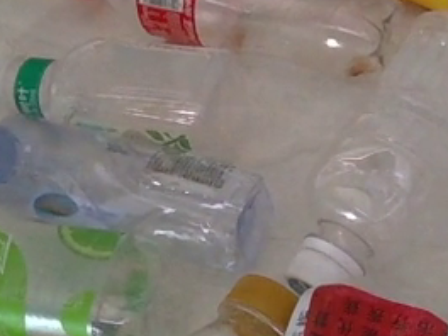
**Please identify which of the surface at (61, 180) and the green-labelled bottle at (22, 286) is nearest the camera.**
green-labelled bottle at (22, 286)

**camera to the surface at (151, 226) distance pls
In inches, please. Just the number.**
13.0

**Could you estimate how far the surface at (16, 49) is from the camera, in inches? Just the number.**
19.5

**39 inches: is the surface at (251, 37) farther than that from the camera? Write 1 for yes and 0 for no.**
0

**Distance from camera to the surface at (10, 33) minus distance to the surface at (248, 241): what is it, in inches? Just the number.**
6.9

